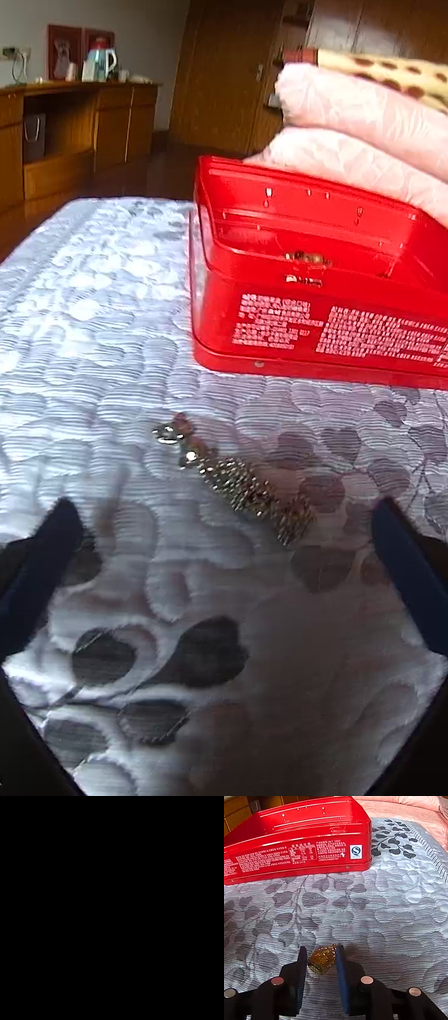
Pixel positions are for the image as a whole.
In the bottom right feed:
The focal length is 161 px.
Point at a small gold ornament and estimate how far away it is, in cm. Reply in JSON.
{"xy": [320, 964], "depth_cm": 11.9}
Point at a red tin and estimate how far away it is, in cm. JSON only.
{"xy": [295, 854], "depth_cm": 19.5}
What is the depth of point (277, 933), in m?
0.159
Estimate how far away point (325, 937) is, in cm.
14.8
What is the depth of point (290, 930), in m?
0.160
